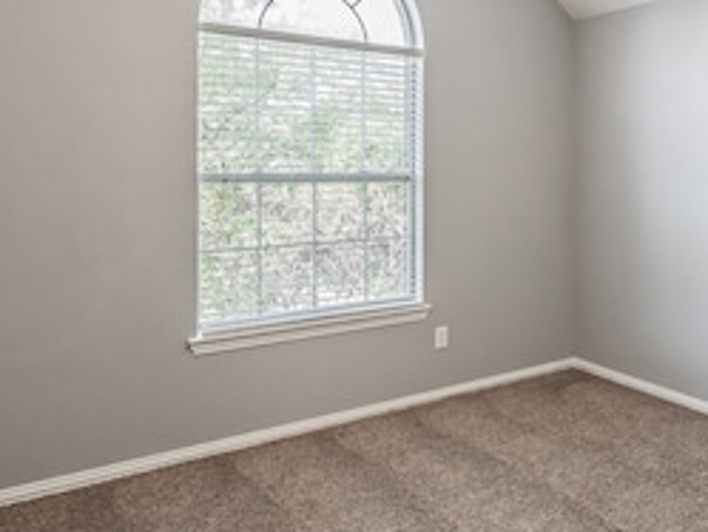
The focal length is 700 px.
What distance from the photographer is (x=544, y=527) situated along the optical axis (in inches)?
103

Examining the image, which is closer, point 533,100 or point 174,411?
point 174,411

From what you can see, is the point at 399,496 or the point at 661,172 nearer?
the point at 399,496

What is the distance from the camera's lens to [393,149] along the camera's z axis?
3.81 meters

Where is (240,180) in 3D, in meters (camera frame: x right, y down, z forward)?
(-0.49, -0.42, 3.47)

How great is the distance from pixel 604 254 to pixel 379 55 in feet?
5.96

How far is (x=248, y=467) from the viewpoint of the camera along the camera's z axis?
3.33 metres

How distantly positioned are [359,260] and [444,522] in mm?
1500

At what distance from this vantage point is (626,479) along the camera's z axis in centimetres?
290

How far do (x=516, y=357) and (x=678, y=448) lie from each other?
125cm

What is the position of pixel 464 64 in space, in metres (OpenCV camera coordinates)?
(0.65, -1.16, 3.86)

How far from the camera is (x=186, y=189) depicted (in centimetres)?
332

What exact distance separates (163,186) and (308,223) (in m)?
0.72

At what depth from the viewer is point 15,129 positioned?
3.03 meters

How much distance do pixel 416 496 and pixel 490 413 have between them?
3.05 feet

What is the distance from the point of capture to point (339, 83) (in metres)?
3.62

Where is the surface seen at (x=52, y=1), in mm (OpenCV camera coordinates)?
(-1157, -1079, 3008)

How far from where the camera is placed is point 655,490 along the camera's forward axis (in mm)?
2788

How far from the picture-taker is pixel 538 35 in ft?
13.3

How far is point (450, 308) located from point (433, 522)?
4.79 feet

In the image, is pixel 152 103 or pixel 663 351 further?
pixel 663 351
